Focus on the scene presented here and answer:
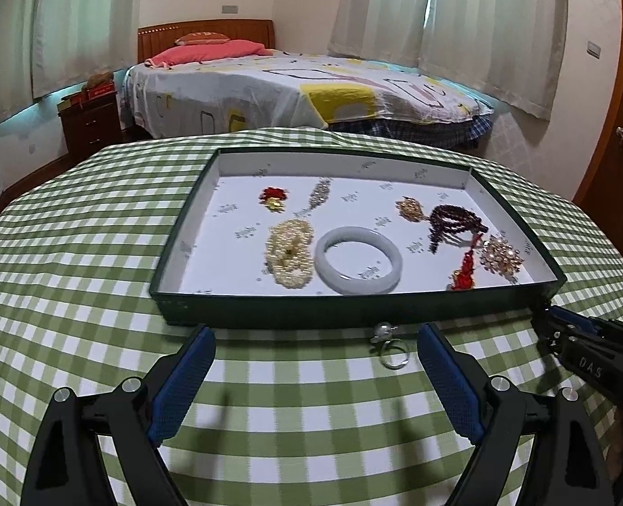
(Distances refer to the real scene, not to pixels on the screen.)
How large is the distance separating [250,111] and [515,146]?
5.080 feet

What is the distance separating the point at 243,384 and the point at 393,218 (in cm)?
20.7

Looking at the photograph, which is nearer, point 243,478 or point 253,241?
point 243,478

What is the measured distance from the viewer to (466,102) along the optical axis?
1101 mm

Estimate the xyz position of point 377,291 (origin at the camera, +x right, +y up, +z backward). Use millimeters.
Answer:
(46, -27, -191)

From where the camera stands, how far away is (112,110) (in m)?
1.373

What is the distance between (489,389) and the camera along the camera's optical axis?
64 millimetres

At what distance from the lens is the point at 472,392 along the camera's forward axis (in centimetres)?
6.5

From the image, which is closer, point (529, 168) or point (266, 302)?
point (266, 302)

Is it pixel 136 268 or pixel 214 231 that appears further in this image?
pixel 214 231

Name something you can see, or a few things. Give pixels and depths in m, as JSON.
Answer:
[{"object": "tray", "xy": [362, 307], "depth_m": 0.155}]

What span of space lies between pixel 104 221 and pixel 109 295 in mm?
115

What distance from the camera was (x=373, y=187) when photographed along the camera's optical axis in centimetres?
31.1

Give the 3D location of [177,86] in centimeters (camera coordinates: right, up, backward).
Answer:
(-52.3, 64.2, -84.1)

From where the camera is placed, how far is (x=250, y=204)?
266 millimetres

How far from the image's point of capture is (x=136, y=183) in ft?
0.967

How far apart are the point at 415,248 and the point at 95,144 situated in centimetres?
215.9

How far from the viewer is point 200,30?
1.674 metres
